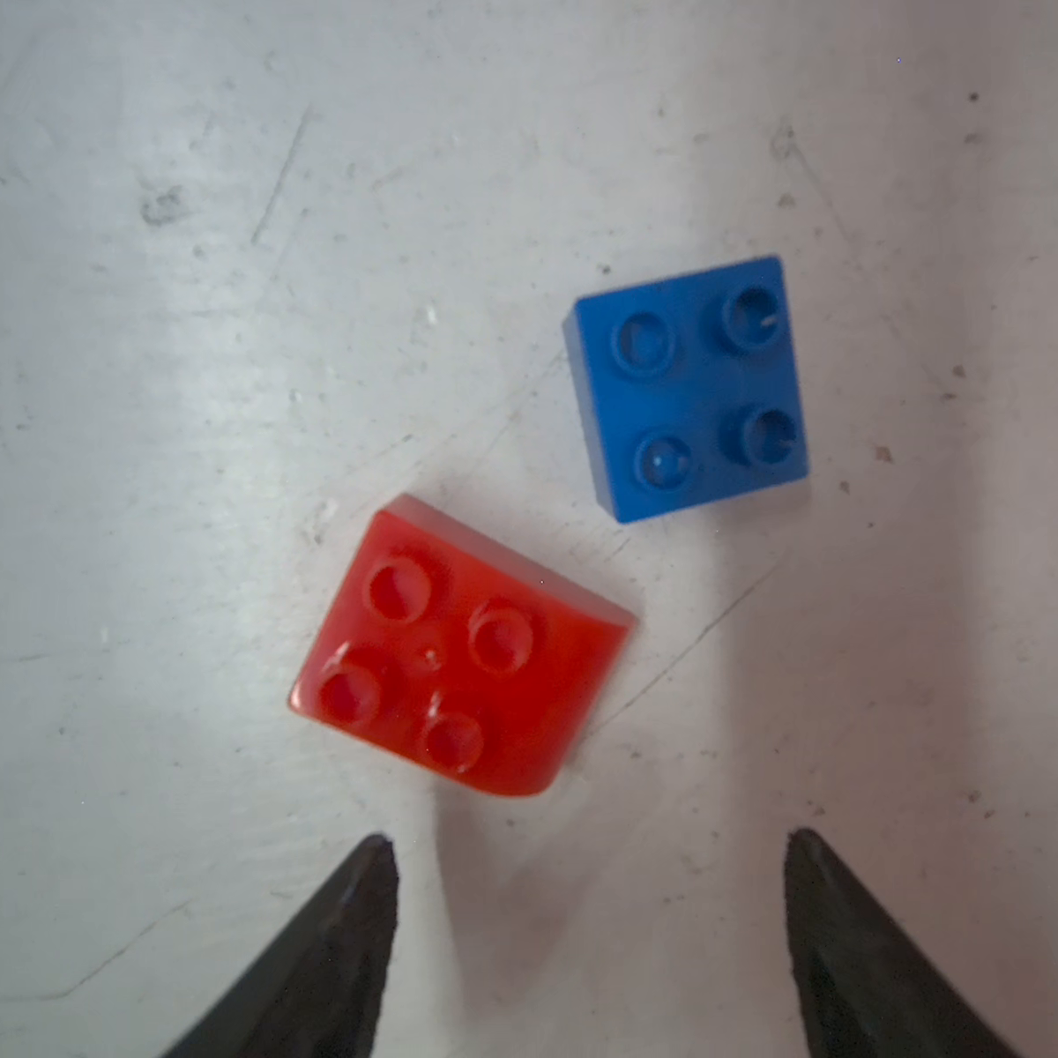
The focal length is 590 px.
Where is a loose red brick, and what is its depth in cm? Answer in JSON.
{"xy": [456, 651], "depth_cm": 9.3}
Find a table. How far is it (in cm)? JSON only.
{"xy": [52, 366], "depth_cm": 9.5}
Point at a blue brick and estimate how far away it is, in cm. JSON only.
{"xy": [690, 384], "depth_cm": 9.2}
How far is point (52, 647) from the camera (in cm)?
10.2
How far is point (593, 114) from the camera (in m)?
0.100
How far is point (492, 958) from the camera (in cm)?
12.5
